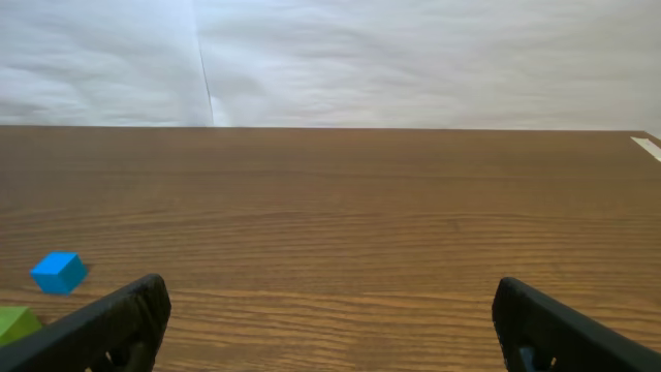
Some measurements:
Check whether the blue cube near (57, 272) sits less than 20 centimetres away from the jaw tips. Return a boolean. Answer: False
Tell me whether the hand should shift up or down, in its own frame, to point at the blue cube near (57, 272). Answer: Down
